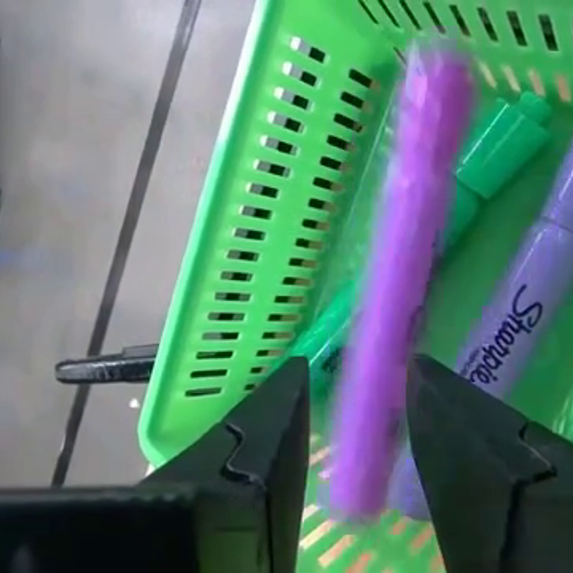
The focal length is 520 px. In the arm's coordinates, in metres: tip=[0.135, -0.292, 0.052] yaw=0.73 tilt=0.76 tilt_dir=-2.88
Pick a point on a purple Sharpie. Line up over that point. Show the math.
Purple Sharpie: at (532, 284)
Spot straight below the gripper: (459, 347)
Offset right in the picture ≈ 0.019 m
Offset up in the picture ≈ 0.018 m
Picture right, in the arm's axes = (cos(yaw), sin(yaw)) = (cos(0.73), sin(0.73)) = (0.745, 0.667)
Picture up, in the arm's axes = (-sin(yaw), cos(yaw)) = (-0.667, 0.745)
Move = offset right × picture right + offset up × picture up = 0.019 × (0.745, 0.667) + 0.018 × (-0.667, 0.745) = (0.002, 0.026) m
Goal = tip + move = (0.135, -0.292) + (0.002, 0.026) = (0.137, -0.266) m
Distance to move = √(0.002² + 0.026²) = 0.026 m
Lined up before the move (within 0.02 m)? 0.026 ≥ 0.02, so no
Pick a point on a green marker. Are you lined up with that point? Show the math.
Green marker: at (494, 152)
Spot straight below the gripper: (459, 347)
Offset right in the picture ≈ 0.008 m
Offset up in the picture ≈ 0.054 m
Picture right, in the arm's axes = (cos(yaw), sin(yaw)) = (cos(0.73), sin(0.73)) = (0.745, 0.667)
Picture up, in the arm's axes = (-sin(yaw), cos(yaw)) = (-0.667, 0.745)
Move = offset right × picture right + offset up × picture up = 0.008 × (0.745, 0.667) + 0.054 × (-0.667, 0.745) = (-0.030, 0.046) m
Goal = tip + move = (0.135, -0.292) + (-0.030, 0.046) = (0.105, -0.246) m
Distance to move = √((-0.030)² + 0.046²) = 0.055 m
Lined up (within 0.02 m)? 0.055 ≥ 0.02, so no
